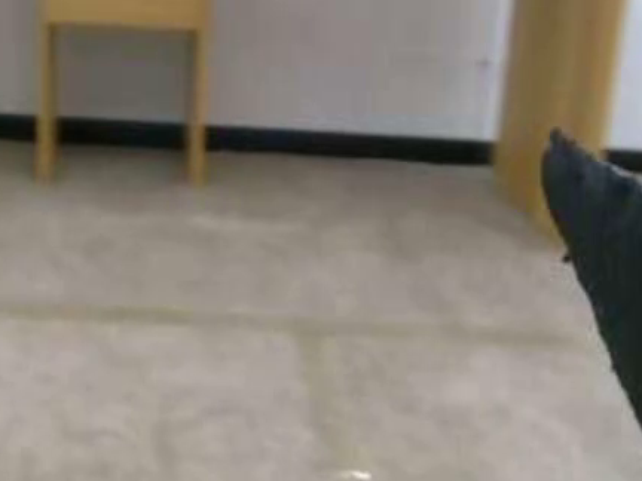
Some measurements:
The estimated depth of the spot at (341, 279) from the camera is one hundred twenty-five centimetres.
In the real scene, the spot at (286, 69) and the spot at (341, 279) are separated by sixty-four centimetres, point to point.
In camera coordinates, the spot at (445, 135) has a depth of one hundred eighty-seven centimetres.
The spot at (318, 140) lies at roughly one hundred eighty-one centimetres from the camera.
